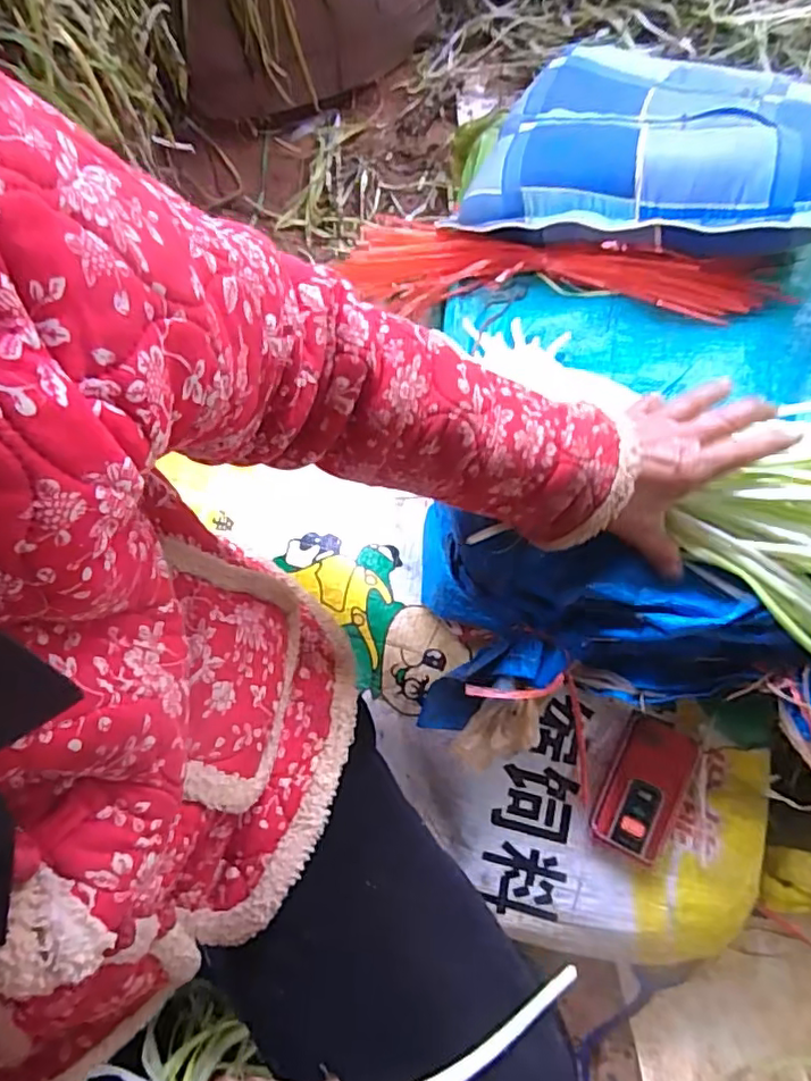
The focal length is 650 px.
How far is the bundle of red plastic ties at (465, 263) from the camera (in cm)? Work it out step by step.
Edges: (336, 263), (766, 304)
Actual size ≈ 41.4 cm
Size in the image = sqrt((766 - 336)^2 + (304 - 263)^2) = 432 px
Distance = focal length * actual size / size in the image = 650 * 41.4 / 432 = 62.3 cm
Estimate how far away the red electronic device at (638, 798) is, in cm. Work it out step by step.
Edges: (673, 723), (615, 849)
Actual size ≈ 11.3 cm
Size in the image = sqrt((673 - 615)^2 + (849 - 723)^2) = 139 px
Distance = focal length * actual size / size in the image = 650 * 11.3 / 139 = 52.8 cm
